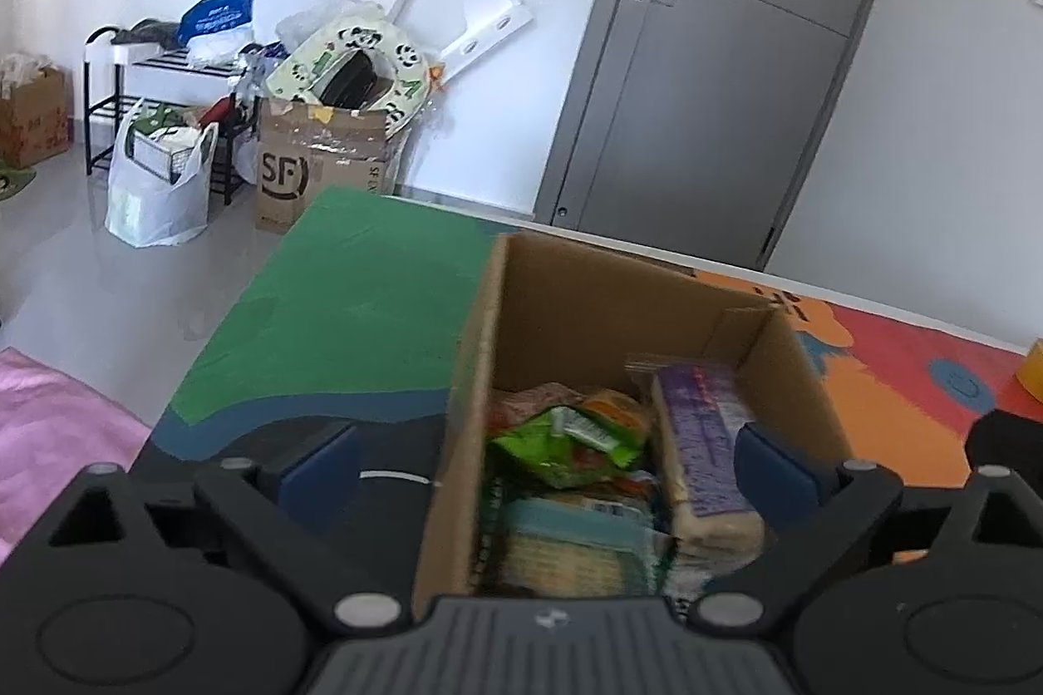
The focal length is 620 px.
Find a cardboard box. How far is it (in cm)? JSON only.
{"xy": [31, 138], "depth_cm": 160.2}
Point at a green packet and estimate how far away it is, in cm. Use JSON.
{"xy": [563, 446], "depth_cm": 22.8}
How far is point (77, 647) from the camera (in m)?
0.042
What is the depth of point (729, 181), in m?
2.044
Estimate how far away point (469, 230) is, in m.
0.521
